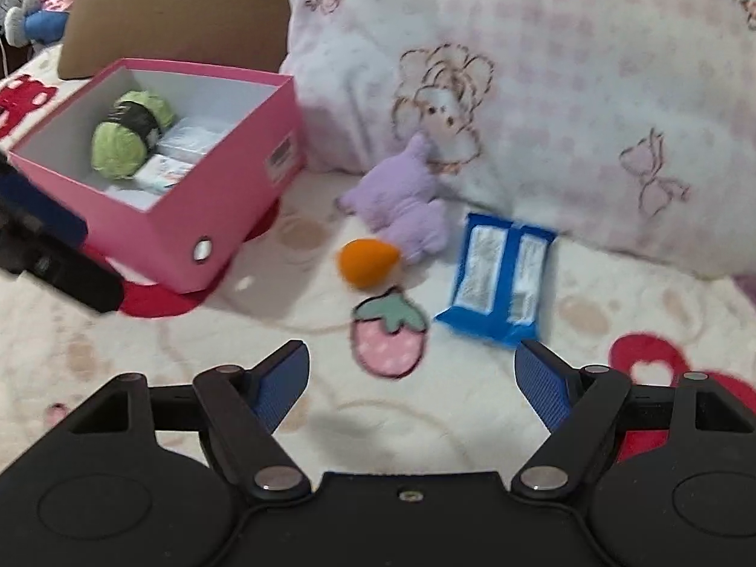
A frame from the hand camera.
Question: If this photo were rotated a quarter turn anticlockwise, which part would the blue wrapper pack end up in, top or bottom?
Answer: top

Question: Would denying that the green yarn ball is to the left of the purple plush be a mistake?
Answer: yes

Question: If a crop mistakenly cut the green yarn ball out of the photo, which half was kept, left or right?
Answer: right

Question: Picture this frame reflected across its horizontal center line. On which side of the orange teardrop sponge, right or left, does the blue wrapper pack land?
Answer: right

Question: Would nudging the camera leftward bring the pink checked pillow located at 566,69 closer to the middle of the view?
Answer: no

